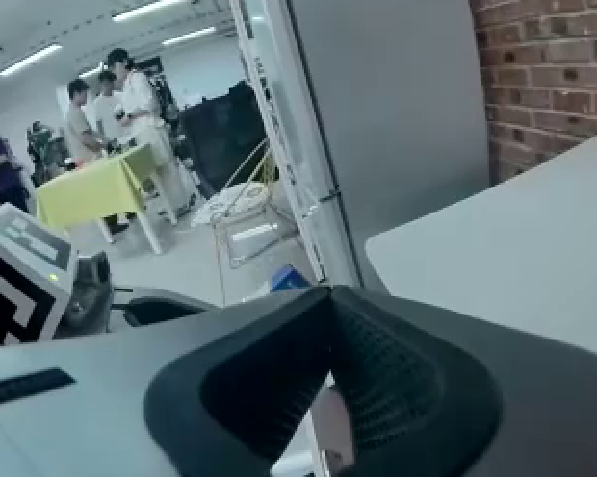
Weighing pixel (233, 77) against pixel (164, 187) for camera distance, the nearer is pixel (164, 187).
Pixel (76, 189) has a depth from the camera of 1.94 m.
Pixel (233, 77) and pixel (129, 41) sit about 1.64 m from each other.
In the comparison between pixel (355, 222) and pixel (129, 41), the closer to the camera is pixel (355, 222).
